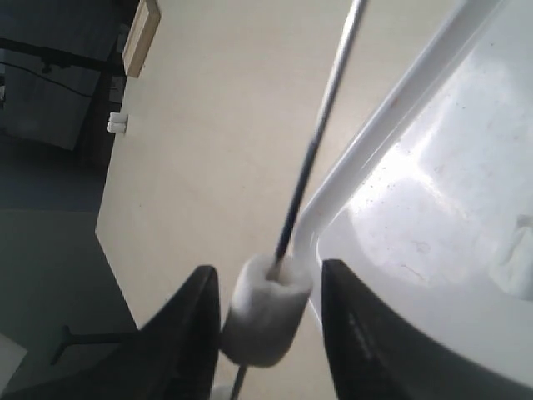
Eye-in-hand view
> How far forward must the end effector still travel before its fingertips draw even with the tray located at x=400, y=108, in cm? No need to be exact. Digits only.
12
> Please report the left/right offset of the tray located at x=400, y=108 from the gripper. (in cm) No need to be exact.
right: 7
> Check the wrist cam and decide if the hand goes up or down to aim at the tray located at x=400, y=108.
up
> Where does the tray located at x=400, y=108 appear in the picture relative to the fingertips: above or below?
above
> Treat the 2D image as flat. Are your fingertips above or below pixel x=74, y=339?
above
